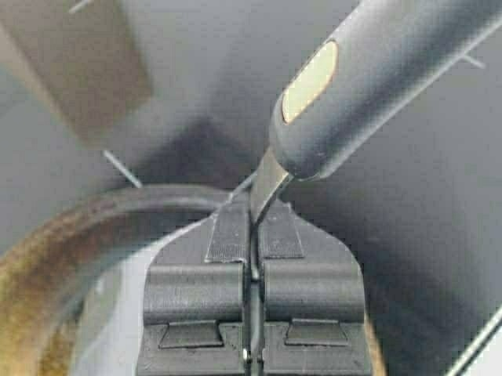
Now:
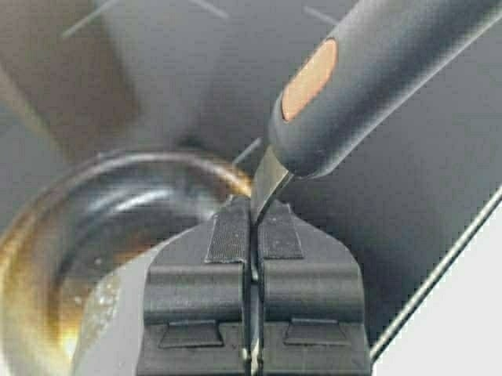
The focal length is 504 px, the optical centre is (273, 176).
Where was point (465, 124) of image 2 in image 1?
out of view
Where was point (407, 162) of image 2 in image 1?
[467, 186]
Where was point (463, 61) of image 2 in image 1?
out of view
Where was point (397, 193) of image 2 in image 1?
[454, 223]
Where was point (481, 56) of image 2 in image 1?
out of view
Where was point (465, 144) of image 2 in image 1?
out of view
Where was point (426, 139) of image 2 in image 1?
[490, 159]
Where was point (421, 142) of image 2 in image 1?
[484, 163]
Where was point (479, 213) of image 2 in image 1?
out of view
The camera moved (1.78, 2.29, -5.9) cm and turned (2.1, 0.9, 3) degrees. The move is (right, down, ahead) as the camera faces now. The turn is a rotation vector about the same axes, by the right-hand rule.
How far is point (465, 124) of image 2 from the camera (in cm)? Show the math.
Match in image 1: out of view, so can't triangulate
Depth ≈ 39.6 cm
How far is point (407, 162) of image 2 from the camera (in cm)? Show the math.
Match in image 1: (467, 186)
Lens distortion: small
With the camera's turn undone = (467, 186) rotated by (-2.1, -0.9, -3) degrees = (459, 194)
Shift in x = 459 − 407 = 52 px
Pixels from centre = 459 − 273 = 186 px
Depth = (focal length × move right − pixels from centre × move ahead) ÷ shift = (504 × 1.78 − 186 × (-5.9)) ÷ 52 = (897.12 − (-1097.4)) ÷ 52 = 1994.52 ÷ 52 = 38.4 cm
